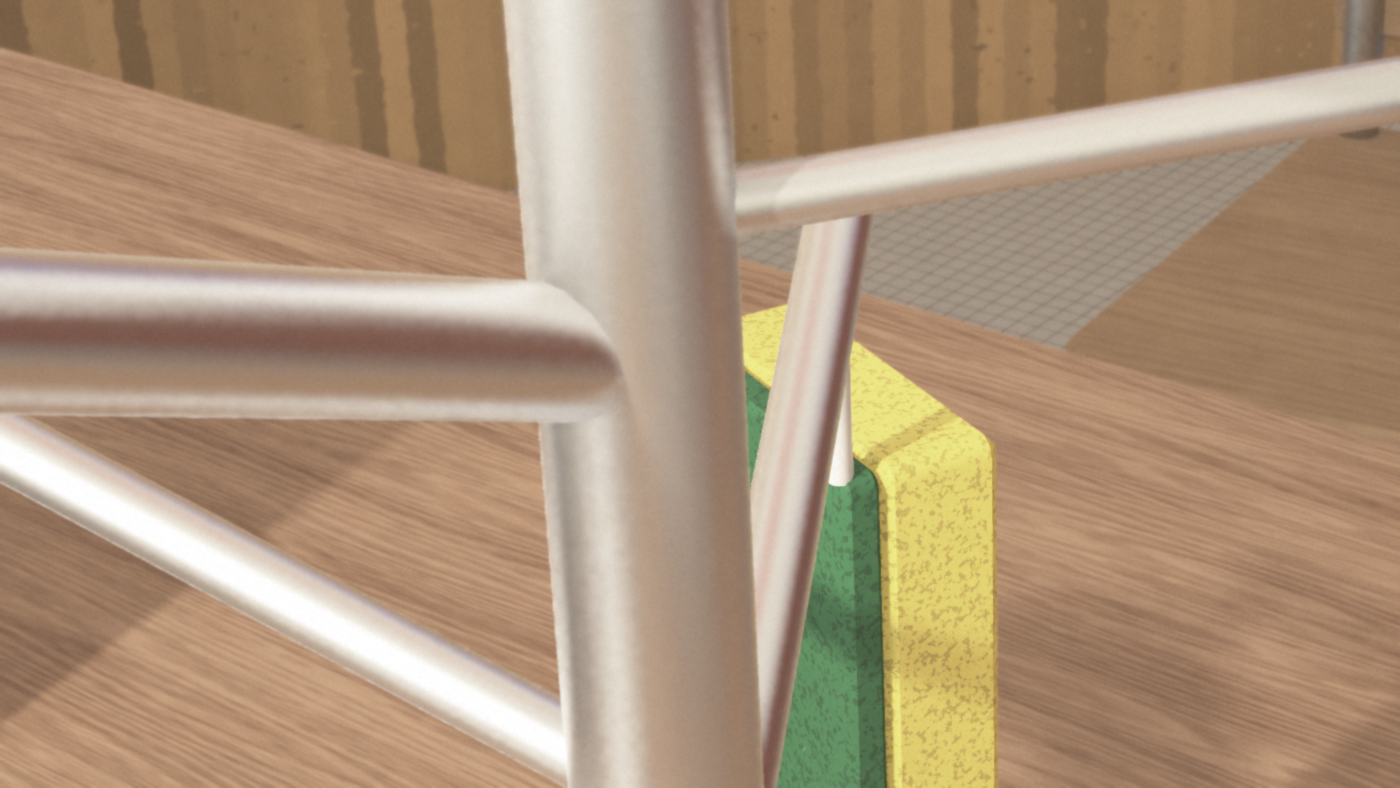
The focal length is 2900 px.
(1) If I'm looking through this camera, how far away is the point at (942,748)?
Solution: 43.0 centimeters
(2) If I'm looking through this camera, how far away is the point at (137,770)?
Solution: 69.5 centimeters
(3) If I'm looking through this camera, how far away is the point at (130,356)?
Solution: 21.6 centimeters
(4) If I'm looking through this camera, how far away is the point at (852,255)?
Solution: 38.4 centimeters
